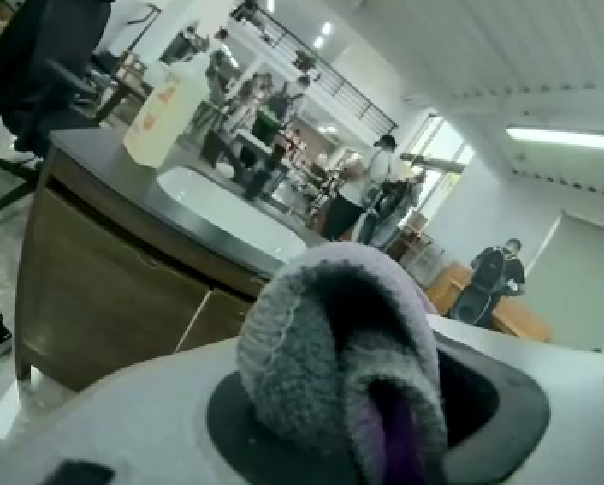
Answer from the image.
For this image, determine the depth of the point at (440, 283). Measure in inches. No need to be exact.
~153 inches

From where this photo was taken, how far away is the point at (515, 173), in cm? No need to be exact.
~352 centimetres

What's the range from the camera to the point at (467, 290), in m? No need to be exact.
~2.32 metres

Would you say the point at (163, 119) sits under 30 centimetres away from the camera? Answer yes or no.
No

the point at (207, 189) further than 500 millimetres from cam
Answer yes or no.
Yes

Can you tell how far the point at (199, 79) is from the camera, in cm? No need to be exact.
~50 centimetres

